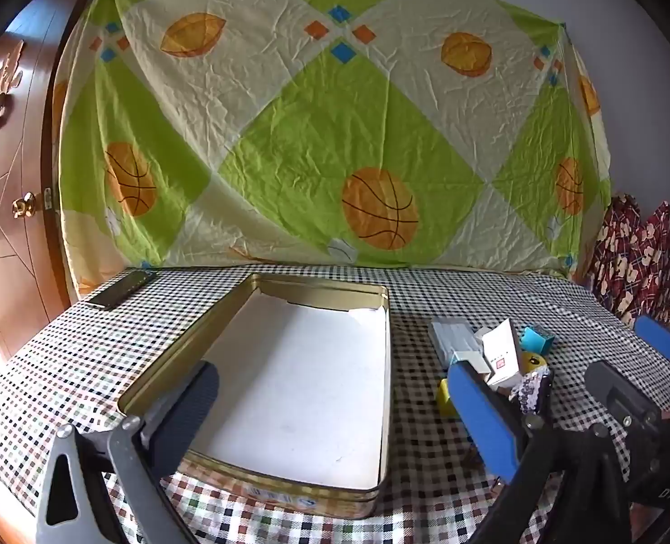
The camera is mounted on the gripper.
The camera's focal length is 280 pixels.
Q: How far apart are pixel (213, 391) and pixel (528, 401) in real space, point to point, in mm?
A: Roughly 245 millimeters.
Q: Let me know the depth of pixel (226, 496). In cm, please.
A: Approximately 13.4 centimeters.
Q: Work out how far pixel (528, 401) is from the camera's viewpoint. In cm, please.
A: 18.0 centimeters or so.
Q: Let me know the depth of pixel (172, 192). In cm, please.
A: The depth is 46.5 centimeters.
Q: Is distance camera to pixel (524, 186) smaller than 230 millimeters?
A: Nope.
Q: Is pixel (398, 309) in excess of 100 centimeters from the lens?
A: Nope.
